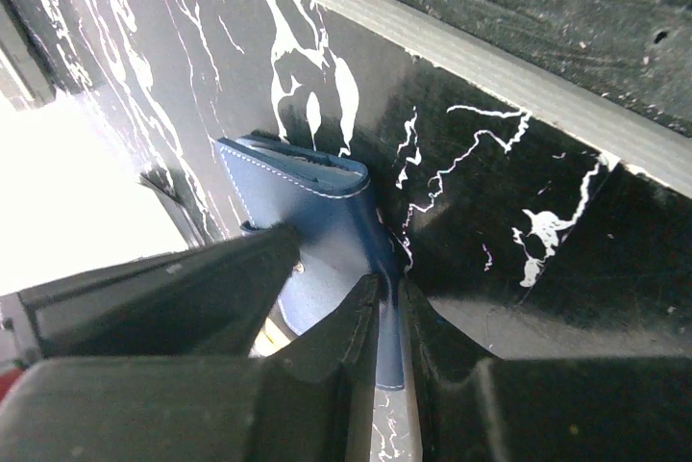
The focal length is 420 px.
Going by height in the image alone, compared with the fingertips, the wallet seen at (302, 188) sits higher.
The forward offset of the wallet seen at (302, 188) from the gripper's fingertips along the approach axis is 1.1cm.
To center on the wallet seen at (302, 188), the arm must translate left.
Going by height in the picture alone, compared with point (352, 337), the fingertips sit higher.
